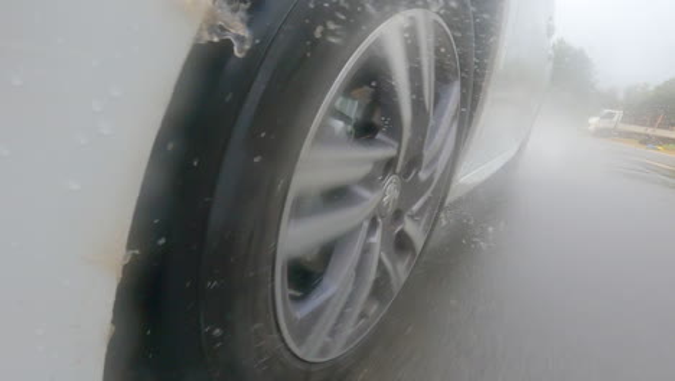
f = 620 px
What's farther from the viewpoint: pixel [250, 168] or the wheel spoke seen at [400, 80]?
wheel spoke seen at [400, 80]
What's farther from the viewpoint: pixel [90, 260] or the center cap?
center cap
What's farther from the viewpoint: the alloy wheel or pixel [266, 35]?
alloy wheel
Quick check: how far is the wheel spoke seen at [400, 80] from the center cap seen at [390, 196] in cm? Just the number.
17
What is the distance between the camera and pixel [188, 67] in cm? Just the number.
50
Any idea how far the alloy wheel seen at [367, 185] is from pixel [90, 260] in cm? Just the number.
39
